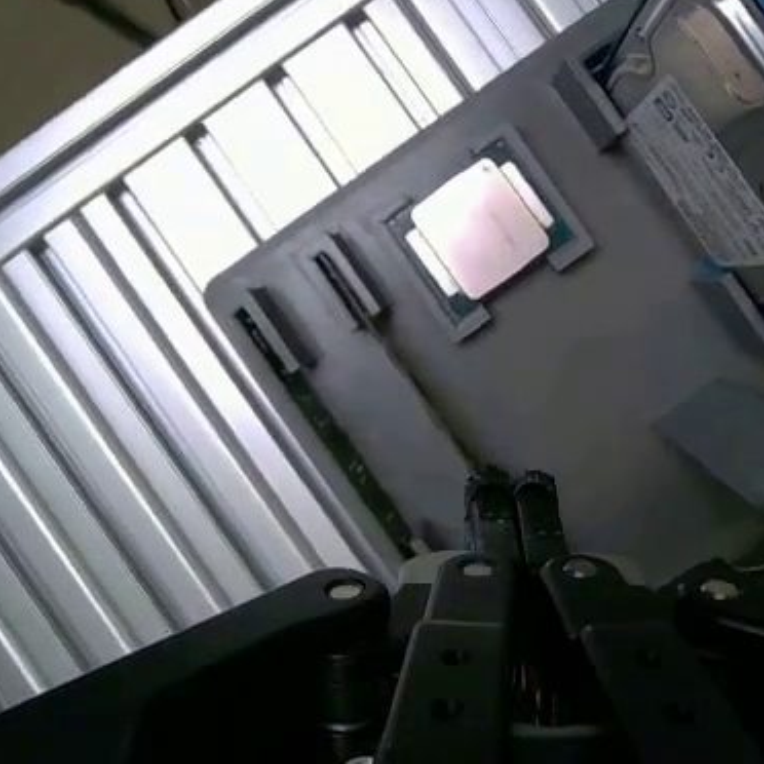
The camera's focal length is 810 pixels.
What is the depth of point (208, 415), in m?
0.325
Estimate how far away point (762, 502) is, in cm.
18.1
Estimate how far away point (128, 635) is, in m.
0.323
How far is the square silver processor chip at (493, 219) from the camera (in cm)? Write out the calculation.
Real size ≈ 4.9 cm
Opposite edges: (426, 270), (533, 190)
Size in the image = √((533 − 426)² + (270 − 190)²) = 134 px
Depth = focal length × real size / size in the image = 810 × 4.9 / 134 = 29.6 cm
